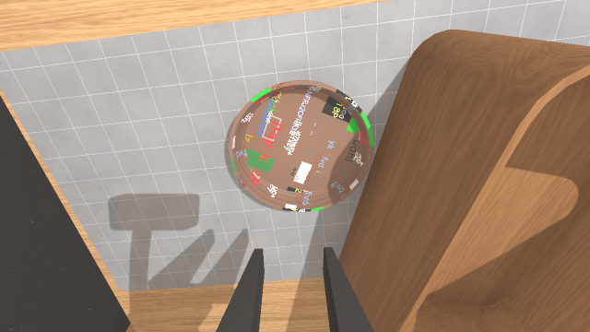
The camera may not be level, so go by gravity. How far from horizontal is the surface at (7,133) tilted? 90°
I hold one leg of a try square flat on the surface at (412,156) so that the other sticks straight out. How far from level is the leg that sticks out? 0°
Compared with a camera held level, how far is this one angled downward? 62°
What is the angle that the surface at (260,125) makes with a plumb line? 90°
